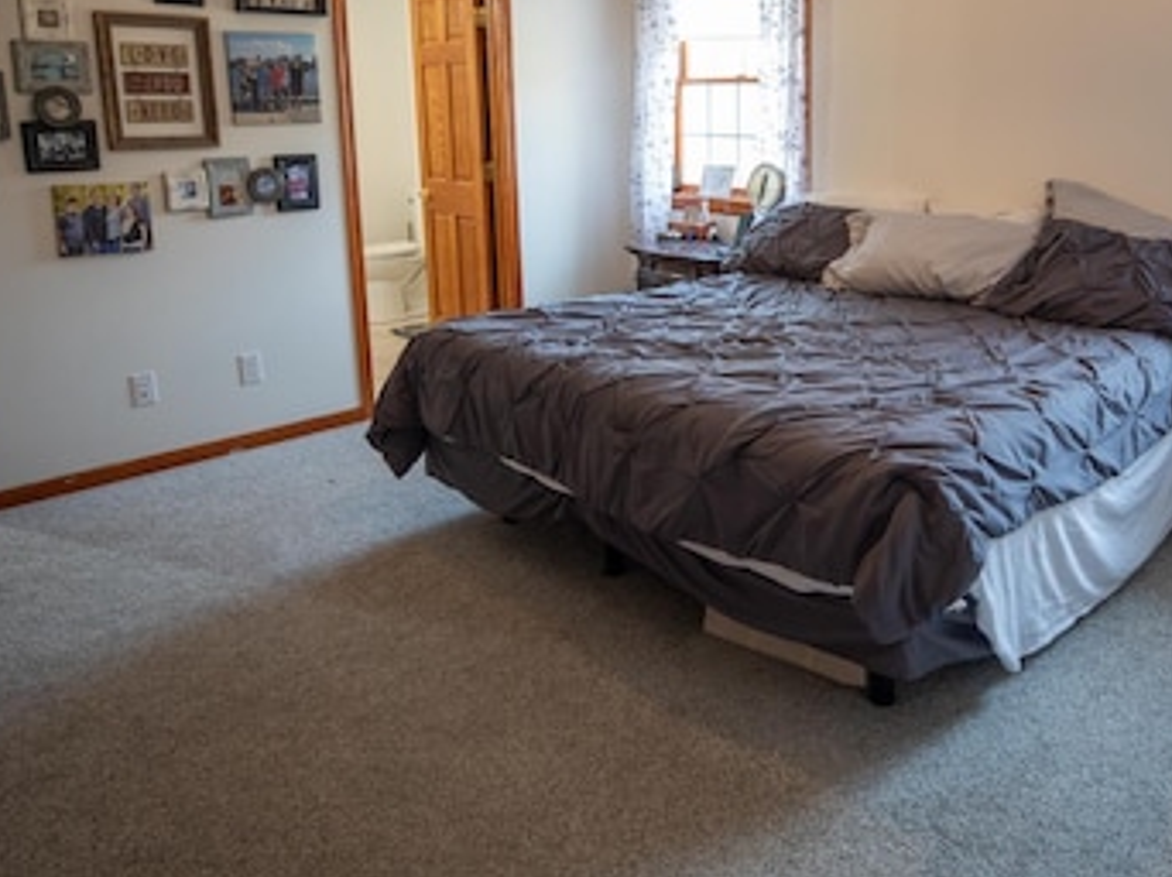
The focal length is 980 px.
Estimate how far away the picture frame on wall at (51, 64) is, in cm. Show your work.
Edge pixels: (11, 67), (92, 66)
Real size ≈ 28.4 cm
Apparent size = √((92 - 11)² + (67 - 66)²) = 81 px
Distance from the camera = focal length · real size / apparent size = 980 · 28.4 / 81 = 343.6 cm
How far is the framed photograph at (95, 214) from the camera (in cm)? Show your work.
Edge pixels: (52, 219), (153, 219)
Real size ≈ 37.7 cm
Apparent size = 153 - 52 = 101 px
Distance from the camera = focal length · real size / apparent size = 980 · 37.7 / 101 = 365.8 cm
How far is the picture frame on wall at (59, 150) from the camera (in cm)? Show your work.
Edge pixels: (21, 146), (100, 146)
Real size ≈ 28.0 cm
Apparent size = 100 - 21 = 79 px
Distance from the camera = focal length · real size / apparent size = 980 · 28.0 / 79 = 347.3 cm
